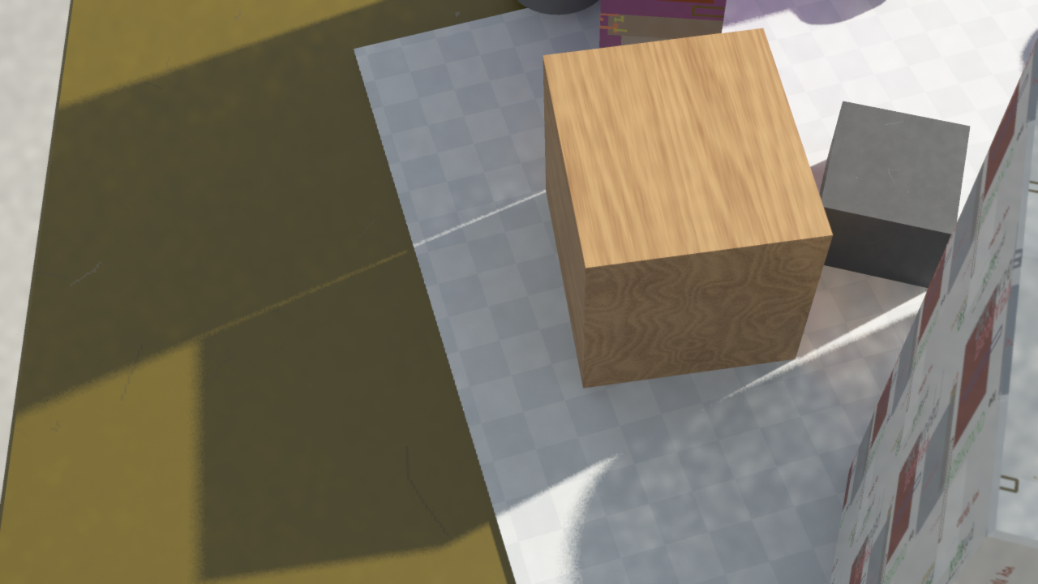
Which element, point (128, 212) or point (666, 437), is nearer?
point (666, 437)

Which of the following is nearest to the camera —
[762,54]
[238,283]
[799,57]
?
[762,54]

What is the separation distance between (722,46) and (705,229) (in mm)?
64

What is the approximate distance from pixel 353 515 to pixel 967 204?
188mm

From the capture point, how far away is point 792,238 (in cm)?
32.4

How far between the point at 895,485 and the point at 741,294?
9.2 cm

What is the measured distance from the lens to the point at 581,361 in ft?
1.21

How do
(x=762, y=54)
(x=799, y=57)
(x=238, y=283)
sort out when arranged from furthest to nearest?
1. (x=799, y=57)
2. (x=238, y=283)
3. (x=762, y=54)

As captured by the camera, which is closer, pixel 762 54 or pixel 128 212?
pixel 762 54

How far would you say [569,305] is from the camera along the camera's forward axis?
0.38 metres

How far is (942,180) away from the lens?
37.5 cm

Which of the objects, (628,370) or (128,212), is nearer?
(628,370)

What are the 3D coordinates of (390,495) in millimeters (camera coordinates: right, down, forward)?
(-36, 57, 359)

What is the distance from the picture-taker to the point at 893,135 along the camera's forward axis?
1.264 feet

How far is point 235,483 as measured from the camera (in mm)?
362

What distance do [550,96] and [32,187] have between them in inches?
55.44

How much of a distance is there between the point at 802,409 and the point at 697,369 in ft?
0.10

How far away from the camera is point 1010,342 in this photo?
182 millimetres

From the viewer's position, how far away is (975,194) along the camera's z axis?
0.24 metres

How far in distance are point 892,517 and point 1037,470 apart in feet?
0.28

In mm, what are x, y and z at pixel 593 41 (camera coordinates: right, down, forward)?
(26, -88, 449)

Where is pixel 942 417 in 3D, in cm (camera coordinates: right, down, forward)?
(7.3, 2.2, 22.2)

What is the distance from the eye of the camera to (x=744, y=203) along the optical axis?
33.0cm
